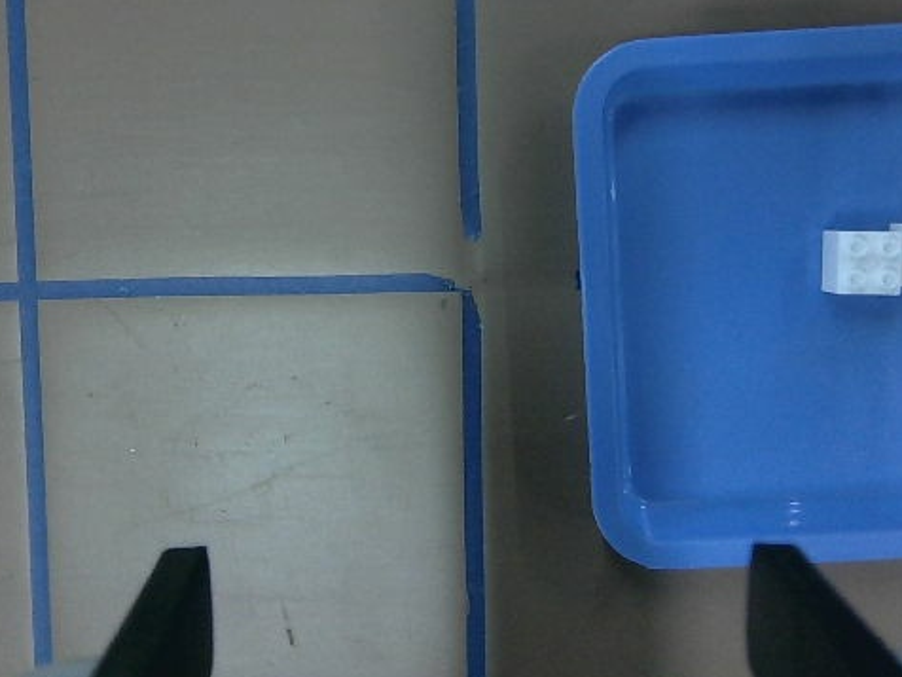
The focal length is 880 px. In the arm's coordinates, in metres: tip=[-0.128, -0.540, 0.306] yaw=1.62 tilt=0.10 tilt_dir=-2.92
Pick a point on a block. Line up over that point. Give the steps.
Block: pixel (863, 262)
Going straight down, the gripper lands at: (455, 339)
Error right in the picture ≈ 0.206 m
Error up in the picture ≈ 0.039 m
Picture right, in the arm's axes = (cos(yaw), sin(yaw)) = (cos(1.62), sin(1.62)) = (-0.049, 0.999)
Picture up, in the arm's axes = (-sin(yaw), cos(yaw)) = (-0.999, -0.049)
Move = error right · picture right + error up · picture up = 0.206 · (-0.049, 0.999) + 0.039 · (-0.999, -0.049) = (-0.049, 0.204) m
Goal = tip + move = (-0.128, -0.540) + (-0.049, 0.204) = (-0.177, -0.336) m
Length of the move = √((-0.049)² + 0.204²) = 0.210 m
Lined up already (within 0.02 m)? 0.210 ≥ 0.02, so no
